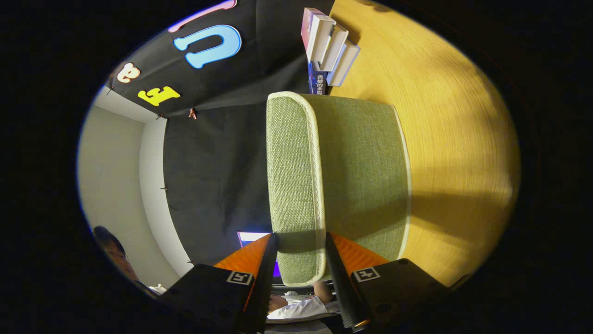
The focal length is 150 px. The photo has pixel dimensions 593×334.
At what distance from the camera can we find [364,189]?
14.9 cm

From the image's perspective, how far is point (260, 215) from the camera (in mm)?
1013

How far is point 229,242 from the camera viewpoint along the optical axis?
1.013m

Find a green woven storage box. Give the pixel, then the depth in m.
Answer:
(366, 176), 0.150 m

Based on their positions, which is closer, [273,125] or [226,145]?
[273,125]

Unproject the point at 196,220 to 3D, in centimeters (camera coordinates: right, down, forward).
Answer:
(-88.0, 46.1, 99.9)

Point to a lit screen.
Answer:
[250,237]

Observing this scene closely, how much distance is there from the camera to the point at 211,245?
100.9cm

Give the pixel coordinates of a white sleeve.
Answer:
(296, 309)

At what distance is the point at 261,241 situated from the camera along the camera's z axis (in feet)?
0.386

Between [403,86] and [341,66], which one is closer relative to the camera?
[403,86]

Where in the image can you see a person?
(115, 252)

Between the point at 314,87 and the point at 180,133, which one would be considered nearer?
the point at 314,87

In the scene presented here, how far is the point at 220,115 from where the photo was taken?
98.1 cm

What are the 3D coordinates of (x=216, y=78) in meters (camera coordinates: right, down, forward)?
(-0.487, -0.623, 0.611)

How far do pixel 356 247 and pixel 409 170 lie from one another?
13.1 centimetres

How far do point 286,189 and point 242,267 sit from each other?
84 mm

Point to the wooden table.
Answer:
[454,139]

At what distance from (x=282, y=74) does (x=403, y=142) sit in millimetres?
845

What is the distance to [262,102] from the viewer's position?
95.0cm

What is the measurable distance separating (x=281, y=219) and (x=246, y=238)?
0.961 metres

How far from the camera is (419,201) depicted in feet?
0.468
